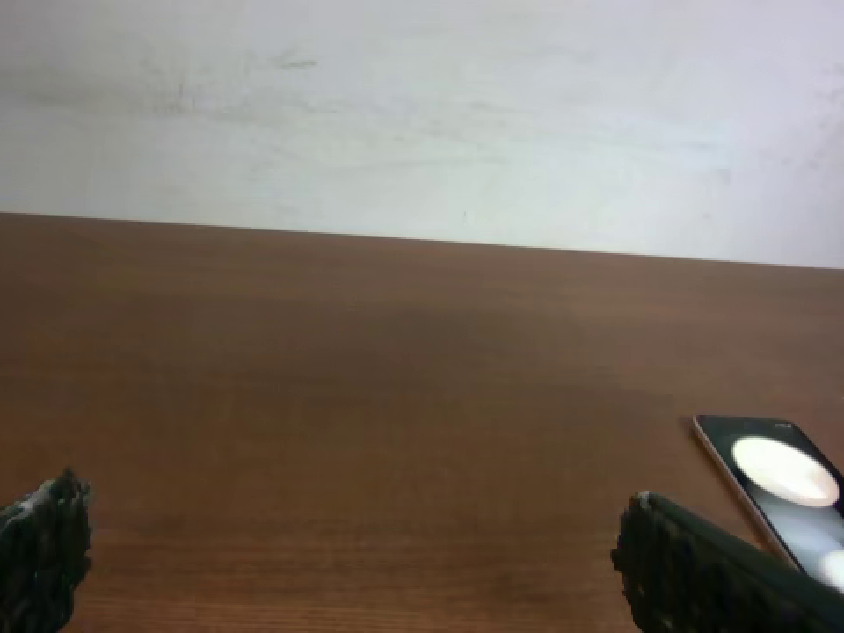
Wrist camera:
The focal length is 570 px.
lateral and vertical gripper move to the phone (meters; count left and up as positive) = -0.26, -0.17
